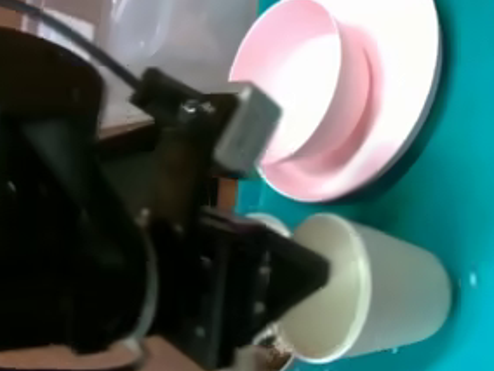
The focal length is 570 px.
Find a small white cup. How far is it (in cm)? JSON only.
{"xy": [378, 310], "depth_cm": 28.6}
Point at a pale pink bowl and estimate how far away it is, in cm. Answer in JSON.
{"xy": [300, 58], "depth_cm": 41.5}
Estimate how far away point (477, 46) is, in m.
0.35
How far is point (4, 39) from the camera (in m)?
0.19
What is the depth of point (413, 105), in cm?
35.7
